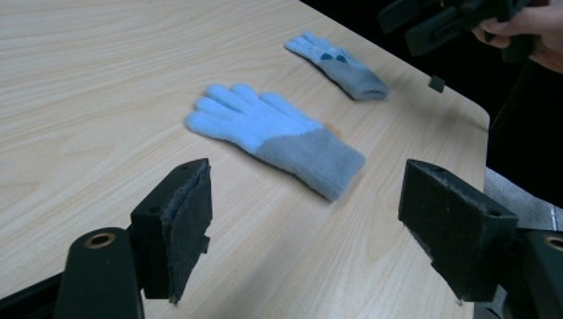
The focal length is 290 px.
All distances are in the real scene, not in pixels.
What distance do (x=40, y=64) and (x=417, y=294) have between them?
299 mm

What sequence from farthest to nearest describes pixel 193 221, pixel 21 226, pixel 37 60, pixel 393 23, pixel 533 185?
pixel 533 185 → pixel 393 23 → pixel 37 60 → pixel 21 226 → pixel 193 221

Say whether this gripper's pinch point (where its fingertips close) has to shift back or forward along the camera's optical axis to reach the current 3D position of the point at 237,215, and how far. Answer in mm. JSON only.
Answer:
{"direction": "forward", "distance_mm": 59}

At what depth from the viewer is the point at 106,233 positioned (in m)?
0.066

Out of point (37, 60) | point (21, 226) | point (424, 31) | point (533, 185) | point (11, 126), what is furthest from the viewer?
point (533, 185)

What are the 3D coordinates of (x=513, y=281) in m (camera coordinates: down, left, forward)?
(0.027, -0.052, 0.064)

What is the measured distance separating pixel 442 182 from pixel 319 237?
11.1 centimetres

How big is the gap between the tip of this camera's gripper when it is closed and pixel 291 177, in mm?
94

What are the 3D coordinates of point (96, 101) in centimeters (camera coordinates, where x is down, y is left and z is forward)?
(-4.0, 12.8, 19.8)

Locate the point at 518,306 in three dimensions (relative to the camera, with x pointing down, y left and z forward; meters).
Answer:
(0.032, -0.051, 0.062)

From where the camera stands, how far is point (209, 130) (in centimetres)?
20.6

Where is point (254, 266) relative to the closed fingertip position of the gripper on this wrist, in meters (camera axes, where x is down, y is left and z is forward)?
(0.050, 0.024, 0.042)

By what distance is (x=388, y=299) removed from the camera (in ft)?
0.545

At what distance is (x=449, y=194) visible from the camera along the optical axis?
0.077 m

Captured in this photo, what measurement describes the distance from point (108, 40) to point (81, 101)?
0.085 meters

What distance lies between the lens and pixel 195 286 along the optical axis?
14.0 centimetres

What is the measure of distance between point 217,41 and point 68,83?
14.9 centimetres

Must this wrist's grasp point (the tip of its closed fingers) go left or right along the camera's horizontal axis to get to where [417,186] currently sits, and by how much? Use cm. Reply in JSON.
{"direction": "right", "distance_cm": 3.3}

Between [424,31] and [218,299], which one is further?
[424,31]

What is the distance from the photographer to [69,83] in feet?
0.662

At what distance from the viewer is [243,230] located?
0.167 metres

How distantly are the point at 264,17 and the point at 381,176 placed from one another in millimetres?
272

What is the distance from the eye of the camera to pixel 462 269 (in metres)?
0.072

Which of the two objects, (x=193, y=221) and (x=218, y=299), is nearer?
(x=193, y=221)

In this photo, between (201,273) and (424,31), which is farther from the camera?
(424,31)

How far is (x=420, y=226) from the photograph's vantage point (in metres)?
0.090

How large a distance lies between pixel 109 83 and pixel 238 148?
4.29 inches
